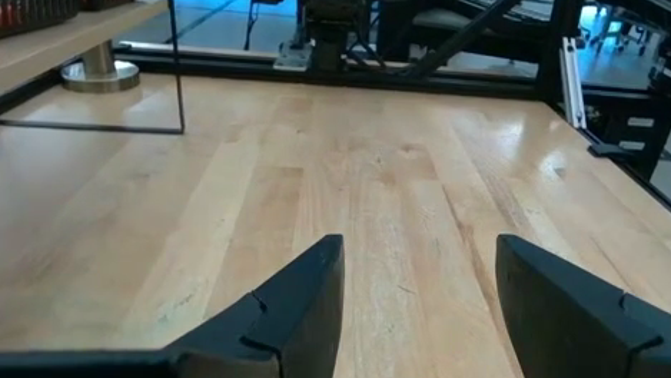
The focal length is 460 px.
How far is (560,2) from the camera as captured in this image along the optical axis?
671mm

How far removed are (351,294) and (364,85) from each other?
0.470 m

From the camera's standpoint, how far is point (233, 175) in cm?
46.0

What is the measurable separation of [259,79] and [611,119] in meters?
0.592

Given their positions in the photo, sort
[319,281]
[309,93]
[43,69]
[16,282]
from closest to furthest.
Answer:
[319,281] → [43,69] → [16,282] → [309,93]

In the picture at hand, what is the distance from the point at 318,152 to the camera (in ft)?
1.692

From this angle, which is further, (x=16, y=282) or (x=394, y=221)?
(x=394, y=221)

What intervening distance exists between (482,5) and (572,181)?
704mm

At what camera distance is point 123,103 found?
0.605m

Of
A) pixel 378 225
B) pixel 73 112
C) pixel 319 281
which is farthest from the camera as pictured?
pixel 73 112

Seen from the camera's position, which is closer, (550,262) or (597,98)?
(550,262)

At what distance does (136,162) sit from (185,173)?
0.181 feet

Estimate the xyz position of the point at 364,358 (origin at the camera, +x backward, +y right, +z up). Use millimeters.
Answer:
(-277, 17, -100)

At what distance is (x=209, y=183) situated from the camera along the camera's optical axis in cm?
44.5

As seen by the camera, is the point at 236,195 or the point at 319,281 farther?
the point at 236,195

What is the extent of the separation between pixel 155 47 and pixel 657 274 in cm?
74.8

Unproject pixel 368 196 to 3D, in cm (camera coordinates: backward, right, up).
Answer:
(-43.8, 3.2, -0.7)

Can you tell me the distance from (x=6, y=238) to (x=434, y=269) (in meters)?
0.316

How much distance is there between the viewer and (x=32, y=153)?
476mm

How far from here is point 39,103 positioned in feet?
1.925

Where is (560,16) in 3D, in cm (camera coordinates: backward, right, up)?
(-67.8, 34.8, 26.7)

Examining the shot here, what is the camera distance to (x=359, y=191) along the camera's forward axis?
17.52 inches

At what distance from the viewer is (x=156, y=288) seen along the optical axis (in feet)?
1.055
